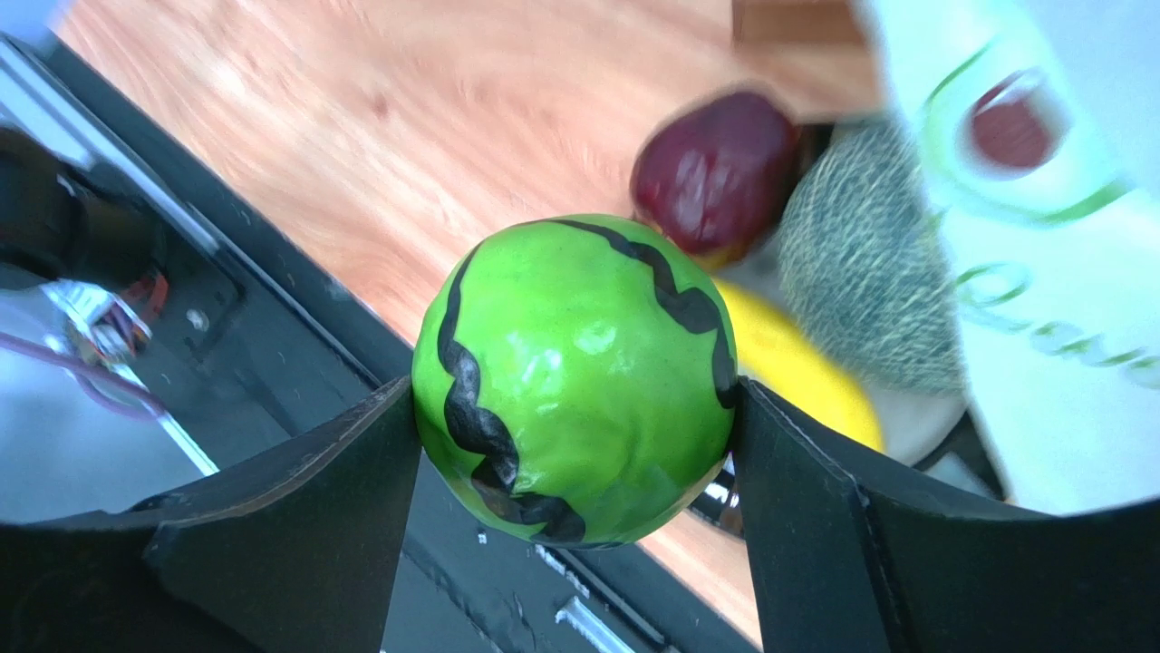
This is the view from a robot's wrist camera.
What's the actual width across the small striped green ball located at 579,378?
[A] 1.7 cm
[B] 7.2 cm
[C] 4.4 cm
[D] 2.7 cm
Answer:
[B] 7.2 cm
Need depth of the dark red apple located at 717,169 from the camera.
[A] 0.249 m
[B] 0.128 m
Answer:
[A] 0.249 m
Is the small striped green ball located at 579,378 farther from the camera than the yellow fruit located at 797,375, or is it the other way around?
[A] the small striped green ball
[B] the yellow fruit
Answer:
[B] the yellow fruit
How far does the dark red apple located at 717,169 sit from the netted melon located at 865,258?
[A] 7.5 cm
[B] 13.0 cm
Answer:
[A] 7.5 cm
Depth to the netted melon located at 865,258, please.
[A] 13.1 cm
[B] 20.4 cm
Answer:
[B] 20.4 cm
